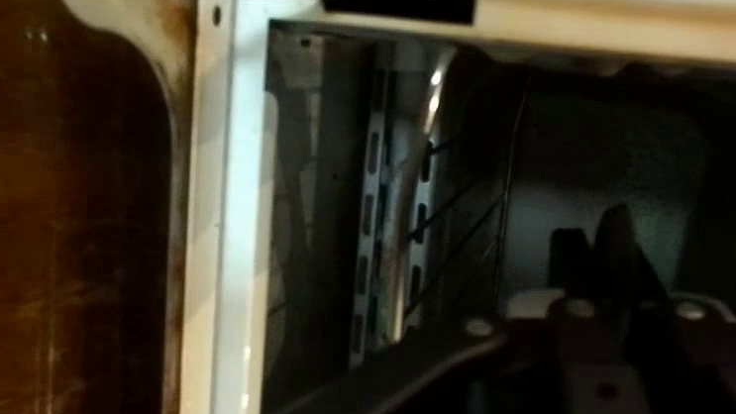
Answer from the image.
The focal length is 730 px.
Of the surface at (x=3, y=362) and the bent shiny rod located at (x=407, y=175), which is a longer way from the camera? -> bent shiny rod located at (x=407, y=175)
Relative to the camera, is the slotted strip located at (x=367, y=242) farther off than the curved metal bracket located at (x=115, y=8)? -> yes
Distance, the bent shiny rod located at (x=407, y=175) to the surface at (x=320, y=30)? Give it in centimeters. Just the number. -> 7.1
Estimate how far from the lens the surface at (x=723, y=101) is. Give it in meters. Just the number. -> 0.316
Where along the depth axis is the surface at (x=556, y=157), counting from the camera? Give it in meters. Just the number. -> 0.356
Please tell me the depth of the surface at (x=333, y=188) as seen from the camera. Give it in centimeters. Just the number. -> 24.3
